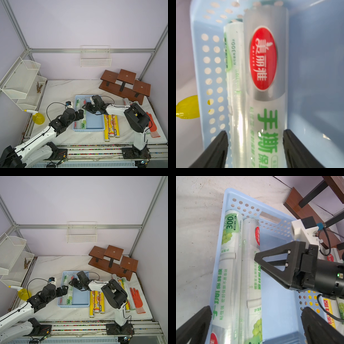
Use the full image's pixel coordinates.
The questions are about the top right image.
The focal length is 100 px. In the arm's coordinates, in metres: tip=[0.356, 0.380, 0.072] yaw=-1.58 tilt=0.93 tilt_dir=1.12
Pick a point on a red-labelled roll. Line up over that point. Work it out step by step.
Red-labelled roll: at (266, 56)
Going straight down, the gripper lands at: (256, 135)
Error right in the image ≈ 0.005 m
Error up in the image ≈ 0.073 m
Image right, in the arm's axes = (cos(yaw), sin(yaw)) = (cos(-1.58), sin(-1.58)) = (-0.009, -1.000)
Image up, in the arm's axes = (-sin(yaw), cos(yaw)) = (1.000, -0.009)
Move = error right × image right + error up × image up = 0.005 × (-0.009, -1.000) + 0.073 × (1.000, -0.009) = (0.073, -0.006) m
Goal = tip + move = (0.356, 0.380) + (0.073, -0.006) = (0.429, 0.374) m
Length of the move = √(0.073² + (-0.006)²) = 0.073 m
Lined up before the move (within 0.02 m)? 0.073 ≥ 0.02, so no
